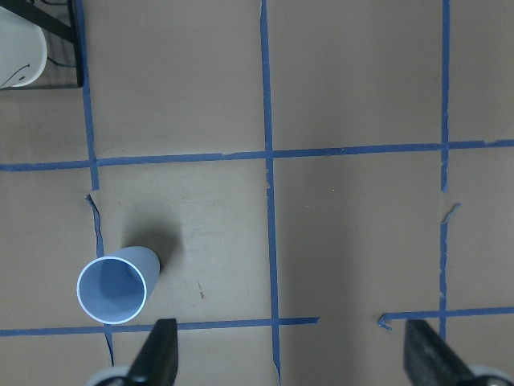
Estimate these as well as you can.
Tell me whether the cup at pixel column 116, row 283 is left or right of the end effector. Should be left.
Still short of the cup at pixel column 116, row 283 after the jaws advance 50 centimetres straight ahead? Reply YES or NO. NO
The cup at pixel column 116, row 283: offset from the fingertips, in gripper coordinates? Go 20.7 centimetres left, 10.1 centimetres down and 33.1 centimetres forward.
